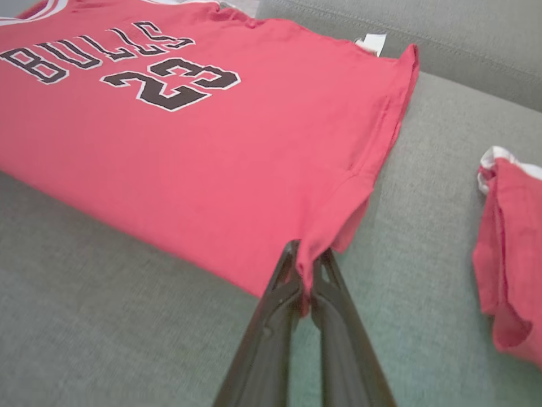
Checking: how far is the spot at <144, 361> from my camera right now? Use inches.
around 6.1 inches
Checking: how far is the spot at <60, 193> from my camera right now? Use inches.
around 7.0 inches
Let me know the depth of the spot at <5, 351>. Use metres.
around 0.163 metres
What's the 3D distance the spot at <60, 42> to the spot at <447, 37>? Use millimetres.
around 465 millimetres
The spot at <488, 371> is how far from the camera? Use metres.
around 0.137 metres
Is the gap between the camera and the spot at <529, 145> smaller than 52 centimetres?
yes
